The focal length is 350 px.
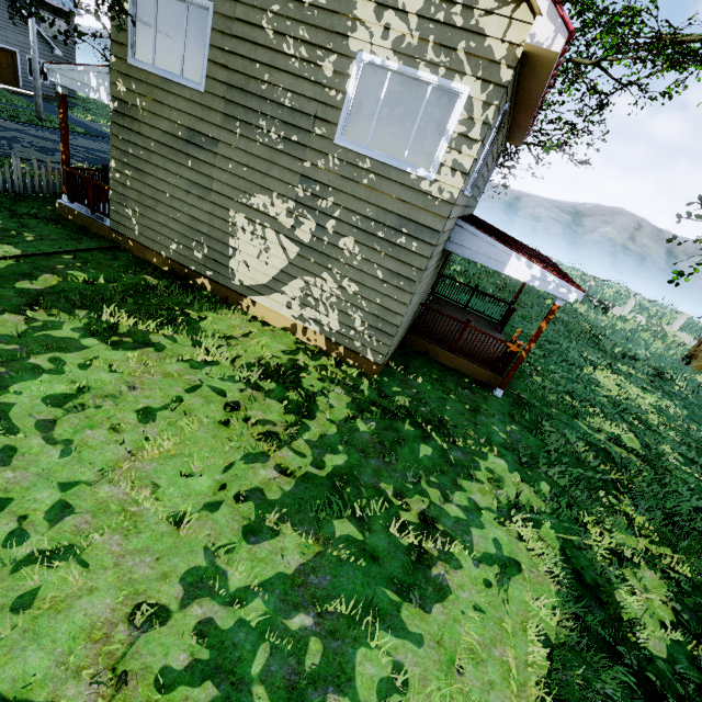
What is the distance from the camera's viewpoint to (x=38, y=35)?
965 inches

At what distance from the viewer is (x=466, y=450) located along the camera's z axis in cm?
683

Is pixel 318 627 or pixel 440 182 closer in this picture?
pixel 318 627

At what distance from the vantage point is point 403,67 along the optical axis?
18.8ft

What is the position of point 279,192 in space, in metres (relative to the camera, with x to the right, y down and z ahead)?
(-1.48, -3.27, 7.23)

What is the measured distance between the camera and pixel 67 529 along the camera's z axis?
11.6 ft

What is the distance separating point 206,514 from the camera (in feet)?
13.5

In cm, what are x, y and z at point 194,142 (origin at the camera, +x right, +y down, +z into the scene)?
(-335, -447, 751)

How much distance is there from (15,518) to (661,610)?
8.31m

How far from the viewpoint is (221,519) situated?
4.13 meters

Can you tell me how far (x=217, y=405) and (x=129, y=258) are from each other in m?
5.86

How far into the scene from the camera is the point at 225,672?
303 cm

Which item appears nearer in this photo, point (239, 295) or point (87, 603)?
point (87, 603)

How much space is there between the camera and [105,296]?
7.14 m

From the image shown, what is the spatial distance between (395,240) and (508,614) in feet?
19.6

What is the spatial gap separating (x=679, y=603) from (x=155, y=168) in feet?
41.9

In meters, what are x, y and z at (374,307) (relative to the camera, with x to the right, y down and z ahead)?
(0.50, -0.91, 7.38)

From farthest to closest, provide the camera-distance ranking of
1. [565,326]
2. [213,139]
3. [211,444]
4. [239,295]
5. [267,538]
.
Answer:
[565,326], [239,295], [213,139], [211,444], [267,538]

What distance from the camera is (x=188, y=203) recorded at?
8.12 meters

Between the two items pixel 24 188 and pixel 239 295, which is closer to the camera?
pixel 239 295

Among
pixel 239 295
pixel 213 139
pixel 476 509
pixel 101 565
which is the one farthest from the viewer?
pixel 239 295

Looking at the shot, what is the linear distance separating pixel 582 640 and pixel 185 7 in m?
11.8

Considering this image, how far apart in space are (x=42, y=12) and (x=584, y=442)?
4375cm
